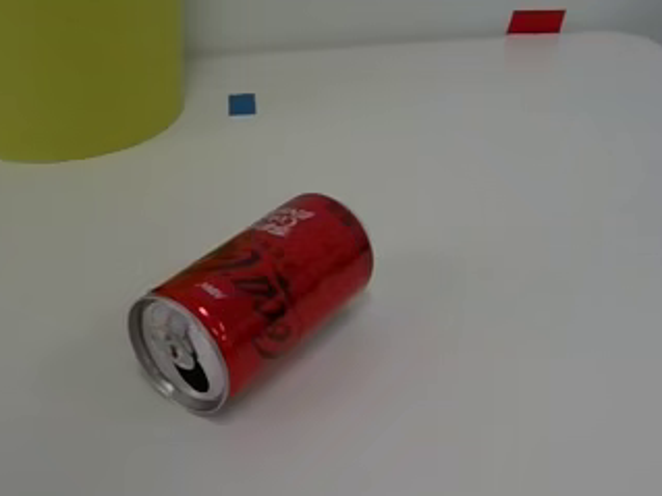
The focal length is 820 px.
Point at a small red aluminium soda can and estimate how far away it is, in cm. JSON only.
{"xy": [229, 320], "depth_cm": 30.2}
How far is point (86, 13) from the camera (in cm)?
46.0
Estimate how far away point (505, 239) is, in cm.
41.9
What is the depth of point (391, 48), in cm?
65.3
